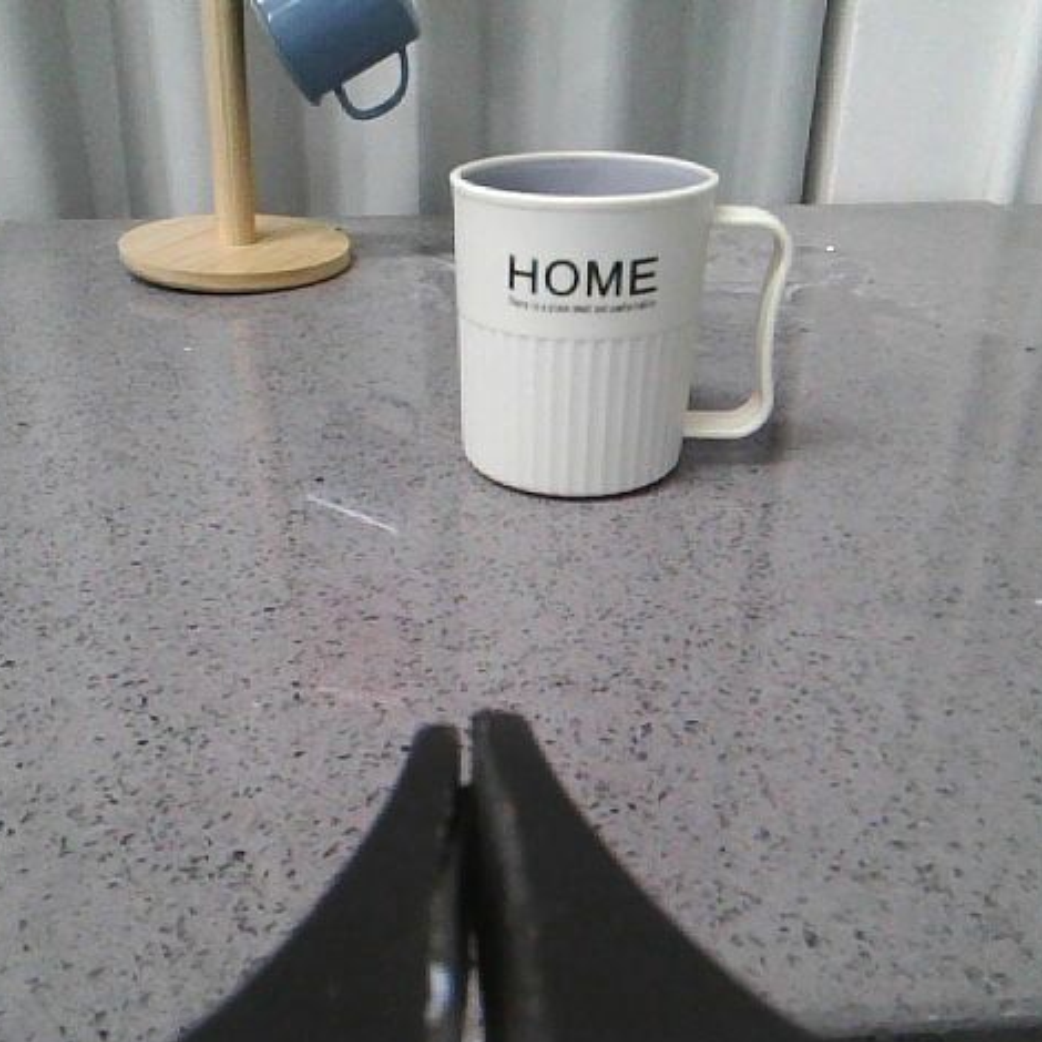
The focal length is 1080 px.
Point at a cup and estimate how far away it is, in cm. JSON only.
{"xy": [579, 244], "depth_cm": 29.9}
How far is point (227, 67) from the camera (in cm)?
52.3
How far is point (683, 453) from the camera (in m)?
0.375
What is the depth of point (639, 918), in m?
0.076
